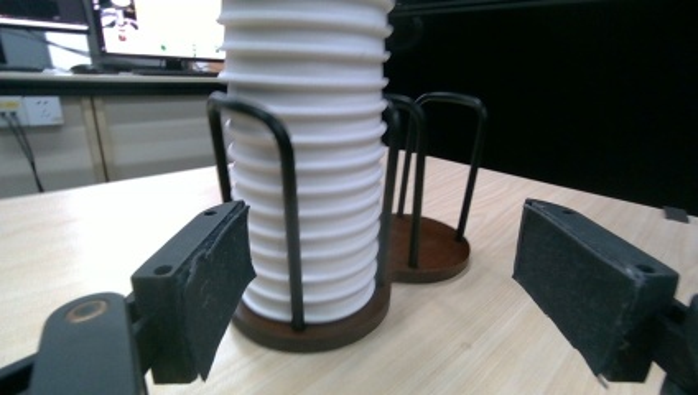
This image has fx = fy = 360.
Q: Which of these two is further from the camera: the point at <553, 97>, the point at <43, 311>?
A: The point at <553, 97>.
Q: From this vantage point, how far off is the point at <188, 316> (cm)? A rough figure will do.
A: Approximately 6 cm.
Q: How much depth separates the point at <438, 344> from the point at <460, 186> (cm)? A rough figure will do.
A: Approximately 28 cm.
